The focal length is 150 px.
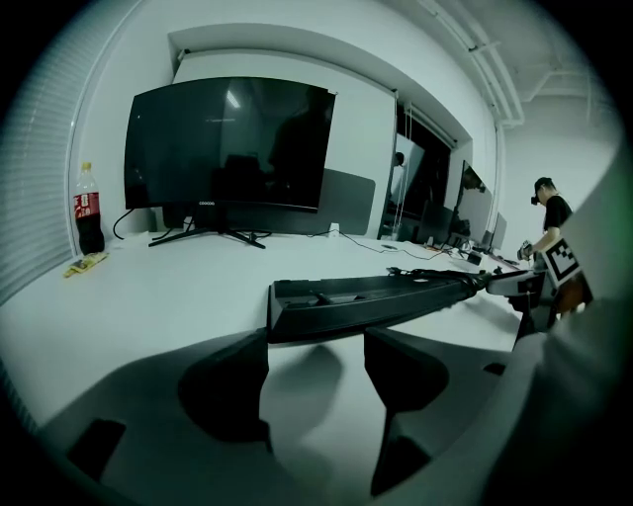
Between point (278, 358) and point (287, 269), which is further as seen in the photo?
point (287, 269)

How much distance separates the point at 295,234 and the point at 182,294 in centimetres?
42.9

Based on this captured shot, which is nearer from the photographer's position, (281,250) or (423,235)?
(281,250)

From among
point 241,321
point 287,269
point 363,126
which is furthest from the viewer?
point 363,126

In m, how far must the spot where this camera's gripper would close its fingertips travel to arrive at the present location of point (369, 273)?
0.22

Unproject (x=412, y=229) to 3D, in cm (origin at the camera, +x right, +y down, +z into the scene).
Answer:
(85.8, -21.7, 117.9)

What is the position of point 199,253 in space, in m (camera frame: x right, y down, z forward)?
(-0.260, -0.002, 0.284)

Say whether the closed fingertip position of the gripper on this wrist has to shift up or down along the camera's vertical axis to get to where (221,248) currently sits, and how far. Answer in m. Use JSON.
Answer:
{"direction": "up", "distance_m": 0.067}

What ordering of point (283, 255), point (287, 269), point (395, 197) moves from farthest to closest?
point (395, 197)
point (283, 255)
point (287, 269)

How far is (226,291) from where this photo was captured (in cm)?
18.7

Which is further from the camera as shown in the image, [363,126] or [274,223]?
[363,126]

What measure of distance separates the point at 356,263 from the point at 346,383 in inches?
10.94

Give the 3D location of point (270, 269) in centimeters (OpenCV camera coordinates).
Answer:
(-8.4, 2.8, 26.8)

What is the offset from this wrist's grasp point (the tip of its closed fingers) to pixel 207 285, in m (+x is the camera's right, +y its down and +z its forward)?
(-0.168, -0.008, 0.080)

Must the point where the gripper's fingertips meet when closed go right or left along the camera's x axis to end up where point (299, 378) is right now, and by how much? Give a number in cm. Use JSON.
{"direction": "left", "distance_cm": 2.1}

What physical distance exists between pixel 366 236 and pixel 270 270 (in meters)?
0.75

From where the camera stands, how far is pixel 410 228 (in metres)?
1.17

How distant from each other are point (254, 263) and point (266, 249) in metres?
0.09

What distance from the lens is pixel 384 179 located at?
0.80 m

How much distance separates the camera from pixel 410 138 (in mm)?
875

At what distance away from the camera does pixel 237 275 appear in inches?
9.10

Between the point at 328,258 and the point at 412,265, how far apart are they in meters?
0.25

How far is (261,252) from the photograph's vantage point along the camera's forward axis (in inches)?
13.39

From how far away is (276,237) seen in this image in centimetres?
48.3

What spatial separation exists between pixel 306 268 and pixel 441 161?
174.0 centimetres

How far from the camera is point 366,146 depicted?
0.69 metres

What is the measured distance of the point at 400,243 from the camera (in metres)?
0.67
